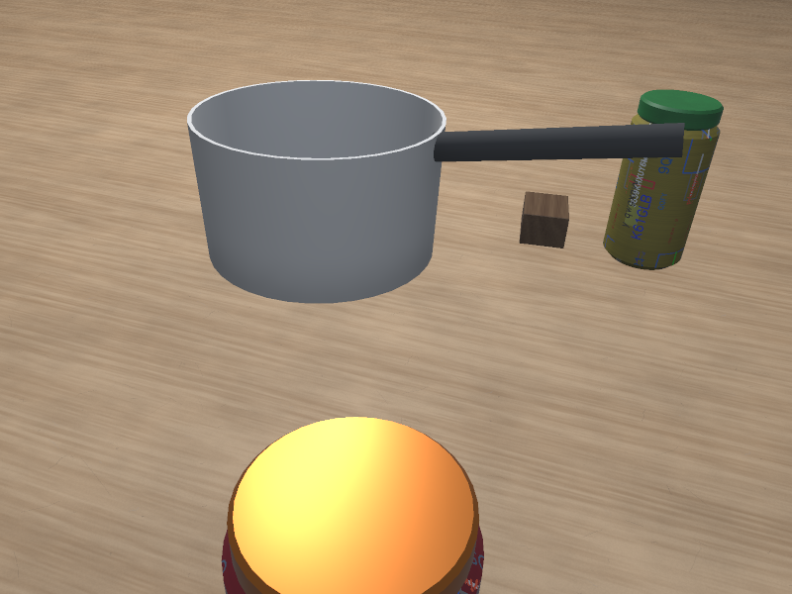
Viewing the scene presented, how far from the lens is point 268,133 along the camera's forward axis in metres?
0.601

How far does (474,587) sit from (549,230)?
0.412 metres

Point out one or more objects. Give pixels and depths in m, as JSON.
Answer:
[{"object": "pot", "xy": [354, 200], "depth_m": 0.451}]

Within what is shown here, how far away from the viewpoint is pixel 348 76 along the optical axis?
3.457ft

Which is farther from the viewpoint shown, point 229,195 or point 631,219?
point 631,219

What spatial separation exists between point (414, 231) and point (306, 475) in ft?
1.001

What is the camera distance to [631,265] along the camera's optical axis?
0.556 meters

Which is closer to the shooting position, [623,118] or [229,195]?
[229,195]

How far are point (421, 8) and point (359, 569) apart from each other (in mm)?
1654

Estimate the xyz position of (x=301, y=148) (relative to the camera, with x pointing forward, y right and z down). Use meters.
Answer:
(0.622, -0.090, -0.142)

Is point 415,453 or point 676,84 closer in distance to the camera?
point 415,453

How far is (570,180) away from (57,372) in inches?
21.11

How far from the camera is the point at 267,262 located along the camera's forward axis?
1.571 feet

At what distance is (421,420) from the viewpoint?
1.283 feet

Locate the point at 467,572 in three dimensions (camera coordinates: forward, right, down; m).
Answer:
(0.202, 0.022, 0.085)

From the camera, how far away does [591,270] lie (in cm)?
55.1

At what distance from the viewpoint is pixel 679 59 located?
4.086 feet

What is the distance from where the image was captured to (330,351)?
0.444 meters
